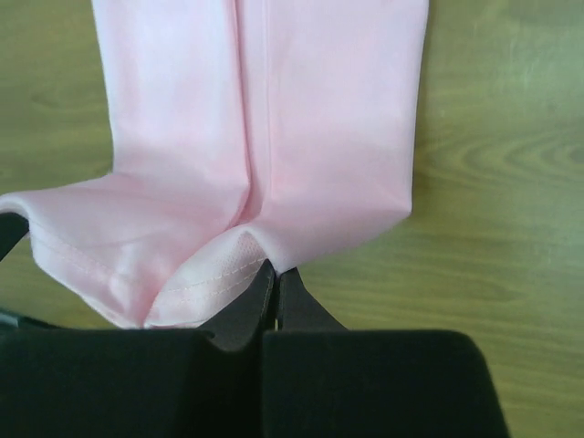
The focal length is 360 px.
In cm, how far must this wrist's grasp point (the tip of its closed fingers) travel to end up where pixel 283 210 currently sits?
8.3

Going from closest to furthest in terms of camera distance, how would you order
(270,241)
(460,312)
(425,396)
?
1. (425,396)
2. (270,241)
3. (460,312)

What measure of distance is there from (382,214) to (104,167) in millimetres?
241

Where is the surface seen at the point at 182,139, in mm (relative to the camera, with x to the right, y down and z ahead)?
(-80, -59, 257)

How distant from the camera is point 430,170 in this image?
197mm

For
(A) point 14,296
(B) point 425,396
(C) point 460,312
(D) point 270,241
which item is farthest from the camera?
(A) point 14,296

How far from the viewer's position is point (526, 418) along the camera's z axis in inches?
8.25

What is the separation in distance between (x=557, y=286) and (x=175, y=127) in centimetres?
25.6

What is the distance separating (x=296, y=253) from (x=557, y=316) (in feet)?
0.492

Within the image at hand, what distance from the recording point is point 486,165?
0.607 ft

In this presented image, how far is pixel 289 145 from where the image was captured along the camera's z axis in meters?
0.223

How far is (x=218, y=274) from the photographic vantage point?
0.148 meters

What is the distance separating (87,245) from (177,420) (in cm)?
18.7

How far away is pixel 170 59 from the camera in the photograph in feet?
0.810

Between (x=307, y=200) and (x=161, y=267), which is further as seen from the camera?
(x=307, y=200)

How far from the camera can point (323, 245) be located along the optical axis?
17.3cm

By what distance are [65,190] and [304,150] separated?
14.6 cm

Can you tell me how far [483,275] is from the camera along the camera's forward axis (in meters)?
0.200

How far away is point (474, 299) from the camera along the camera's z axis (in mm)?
205

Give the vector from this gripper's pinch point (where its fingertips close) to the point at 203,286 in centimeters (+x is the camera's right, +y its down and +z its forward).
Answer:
(-3.2, 0.8, 0.1)

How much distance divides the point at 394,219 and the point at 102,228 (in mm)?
164

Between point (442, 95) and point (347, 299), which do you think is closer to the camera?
point (442, 95)

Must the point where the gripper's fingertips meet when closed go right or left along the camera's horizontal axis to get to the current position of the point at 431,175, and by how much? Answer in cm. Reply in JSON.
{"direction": "right", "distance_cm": 8.2}

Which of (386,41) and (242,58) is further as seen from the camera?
(242,58)

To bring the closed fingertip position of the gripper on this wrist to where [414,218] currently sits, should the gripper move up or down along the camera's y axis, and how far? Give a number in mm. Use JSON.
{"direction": "up", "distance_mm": 21}

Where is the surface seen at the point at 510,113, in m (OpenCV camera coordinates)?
(0.107, -0.053, 0.175)

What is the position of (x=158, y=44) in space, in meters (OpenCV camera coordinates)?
(-0.095, -0.124, 0.249)
